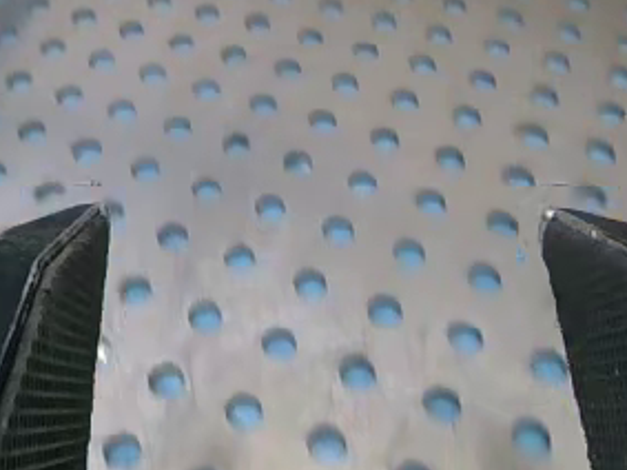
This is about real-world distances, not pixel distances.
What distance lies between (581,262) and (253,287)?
0.082 metres

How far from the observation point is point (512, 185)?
195mm

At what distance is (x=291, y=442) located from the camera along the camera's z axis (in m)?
0.149

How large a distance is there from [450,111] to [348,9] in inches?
1.84

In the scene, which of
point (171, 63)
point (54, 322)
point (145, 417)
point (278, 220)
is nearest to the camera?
point (54, 322)

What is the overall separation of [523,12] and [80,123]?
121 millimetres

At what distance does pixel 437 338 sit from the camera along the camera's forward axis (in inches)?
6.49

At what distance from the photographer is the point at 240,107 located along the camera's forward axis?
0.205 metres

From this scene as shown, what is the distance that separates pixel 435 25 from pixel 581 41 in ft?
0.121

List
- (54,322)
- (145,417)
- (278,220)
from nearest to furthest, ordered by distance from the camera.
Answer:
(54,322), (145,417), (278,220)

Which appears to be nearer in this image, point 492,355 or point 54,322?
point 54,322

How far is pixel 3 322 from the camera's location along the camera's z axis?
0.230ft

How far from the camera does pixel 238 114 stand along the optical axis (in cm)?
20.3

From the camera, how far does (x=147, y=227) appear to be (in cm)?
17.9

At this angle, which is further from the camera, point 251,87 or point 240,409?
point 251,87

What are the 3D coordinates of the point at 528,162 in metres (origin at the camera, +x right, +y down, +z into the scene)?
(0.046, -0.016, 0.196)

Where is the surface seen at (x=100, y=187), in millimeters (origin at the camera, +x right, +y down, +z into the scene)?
(-46, -10, 186)

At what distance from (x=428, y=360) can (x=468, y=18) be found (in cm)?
10.8

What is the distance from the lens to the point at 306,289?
0.563 feet

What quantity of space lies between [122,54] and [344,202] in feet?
0.244

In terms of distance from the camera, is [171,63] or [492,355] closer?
[492,355]

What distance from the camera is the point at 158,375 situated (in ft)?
0.511

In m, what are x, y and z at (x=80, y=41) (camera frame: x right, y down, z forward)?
(-0.061, -0.051, 0.221)
